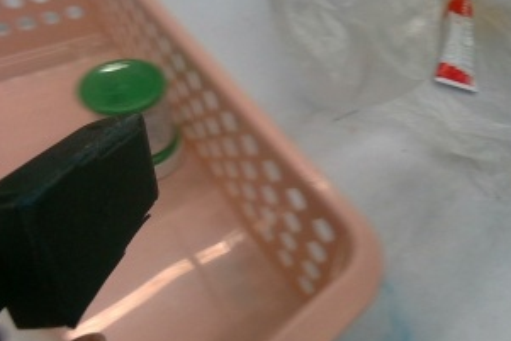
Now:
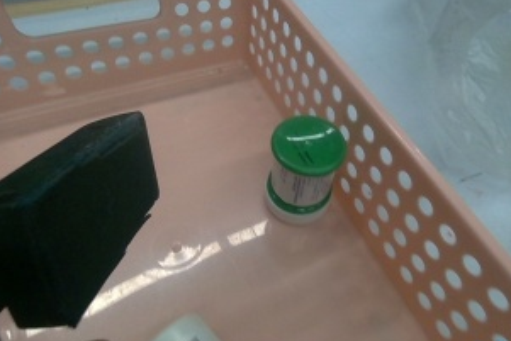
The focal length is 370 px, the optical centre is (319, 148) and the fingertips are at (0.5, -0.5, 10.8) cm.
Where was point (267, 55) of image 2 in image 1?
[112, 22]
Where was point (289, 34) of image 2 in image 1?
out of view
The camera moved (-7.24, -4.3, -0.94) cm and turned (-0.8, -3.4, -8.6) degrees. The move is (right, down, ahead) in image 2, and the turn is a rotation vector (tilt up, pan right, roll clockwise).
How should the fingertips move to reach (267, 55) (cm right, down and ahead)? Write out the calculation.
Same point in image 1: (112, 22)
Lens distortion: small
Without the rotation = (112, 22) rotated by (0.8, 3.4, 8.6) degrees = (160, -7)
Parallax in x = 160 - 267 = -107 px
Pixels from centre = 160 - 319 = -159 px
Depth = (focal length × move right - pixels from centre × move ahead) / parallax = (370 × (-7.24) - (-159) × (-0.94)) / (-107) = (-2678.8 - 149.46) / (-107) = -2828.26 / (-107) = 26.4 cm
Right of the camera = (x - centre x) × depth / focal length = (267 - 319) × 26.4 / 370 = -3.7 cm
Down from the camera = (y - centre y) × depth / focal length = (55 - 148) × 26.4 / 370 = -6.6 cm
From the fingertips = (right, down, depth) - fingertips = (-3.7, -6.6, 26.4) - (0.5, -0.5, 10.8) = (-4.2, -6.1, 15.6) cm
Would closing now pinch that exact spot? no
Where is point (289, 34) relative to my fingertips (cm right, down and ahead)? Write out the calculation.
Same point in image 1: out of view, so can't triangulate
Depth by eye ≈ 22.4 cm
Right of the camera = (x - centre x) × depth / focal length = (289 - 319) × 22.4 / 370 = -1.8 cm
Down from the camera = (y - centre y) × depth / focal length = (34 - 148) × 22.4 / 370 = -6.9 cm
From the fingertips = (right, down, depth) - fingertips = (-1.8, -6.9, 22.4) - (0.5, -0.5, 10.8) = (-2.3, -6.4, 11.6) cm
Would closing now pinch that exact spot? no
